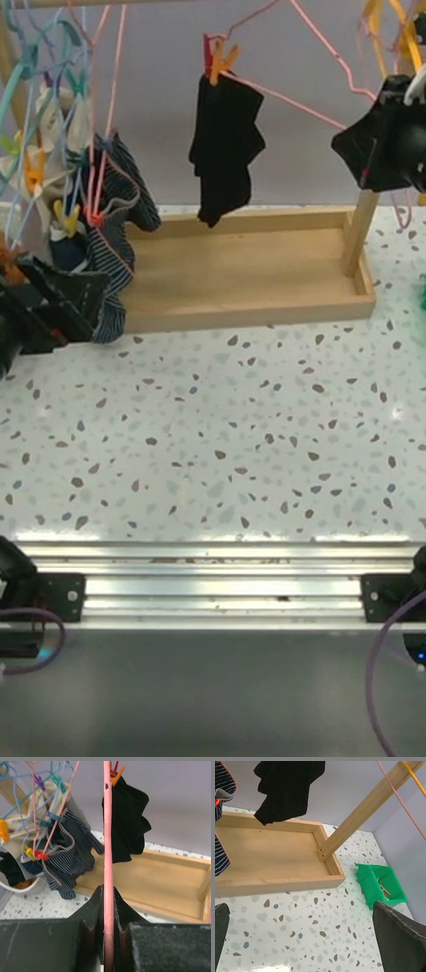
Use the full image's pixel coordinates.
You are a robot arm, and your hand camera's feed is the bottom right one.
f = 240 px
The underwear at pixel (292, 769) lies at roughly forty-seven centimetres from the camera.
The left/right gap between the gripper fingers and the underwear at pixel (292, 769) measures three centimetres left.
